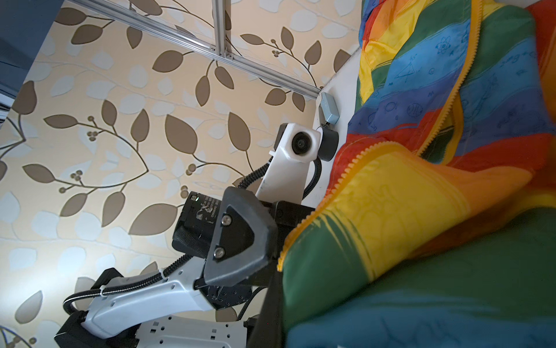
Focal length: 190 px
The spot at pixel (504, 80) and the spot at pixel (192, 189) differ in depth, and the closer of them is the spot at pixel (504, 80).
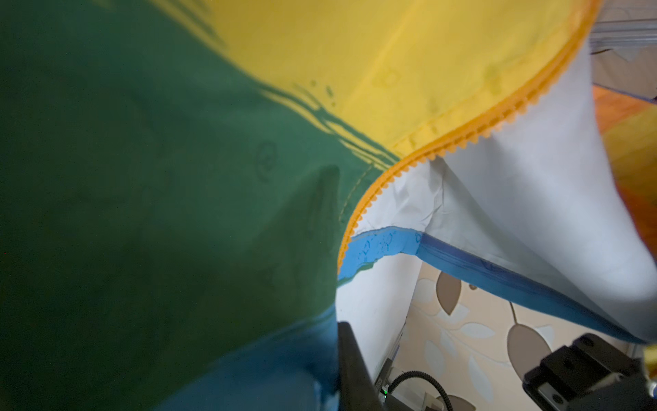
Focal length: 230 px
The spot at pixel (488, 325) and the spot at pixel (300, 365) differ in depth, and the closer of them is the spot at pixel (300, 365).
